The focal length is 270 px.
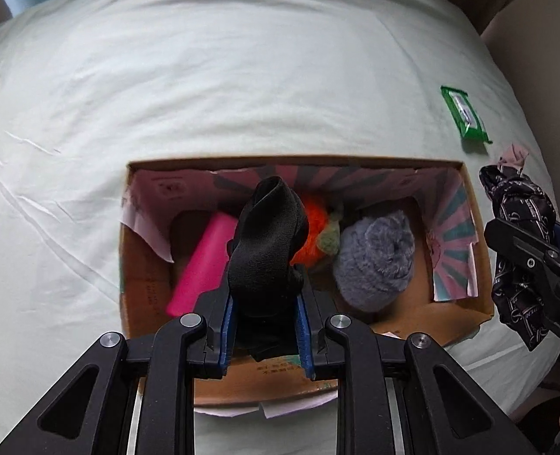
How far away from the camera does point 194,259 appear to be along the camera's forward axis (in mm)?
202

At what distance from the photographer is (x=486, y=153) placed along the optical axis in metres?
0.355

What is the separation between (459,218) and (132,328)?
1.000 ft

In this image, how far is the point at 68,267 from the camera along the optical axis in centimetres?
22.3

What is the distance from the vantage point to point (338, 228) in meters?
0.231

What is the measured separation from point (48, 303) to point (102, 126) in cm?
22.4

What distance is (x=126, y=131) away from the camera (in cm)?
26.5

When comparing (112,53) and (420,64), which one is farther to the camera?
(420,64)

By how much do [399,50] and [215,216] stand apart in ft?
1.442

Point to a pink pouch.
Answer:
[202, 258]

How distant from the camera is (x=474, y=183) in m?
0.335

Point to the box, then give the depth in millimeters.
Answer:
(479, 249), 211 millimeters

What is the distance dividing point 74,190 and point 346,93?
1.212ft

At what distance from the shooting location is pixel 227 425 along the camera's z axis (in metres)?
0.218

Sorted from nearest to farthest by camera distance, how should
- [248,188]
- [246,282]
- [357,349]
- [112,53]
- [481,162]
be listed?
[357,349] < [246,282] < [248,188] < [112,53] < [481,162]

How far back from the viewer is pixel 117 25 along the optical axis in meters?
0.292

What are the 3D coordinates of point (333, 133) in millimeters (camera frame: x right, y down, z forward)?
(66, -114, 309)

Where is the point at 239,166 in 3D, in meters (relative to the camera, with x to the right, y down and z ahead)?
(-0.030, -0.044, 0.190)

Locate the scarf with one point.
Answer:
(520, 215)

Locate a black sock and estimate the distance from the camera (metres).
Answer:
(268, 241), 0.096 metres

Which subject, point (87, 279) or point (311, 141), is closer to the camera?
point (87, 279)
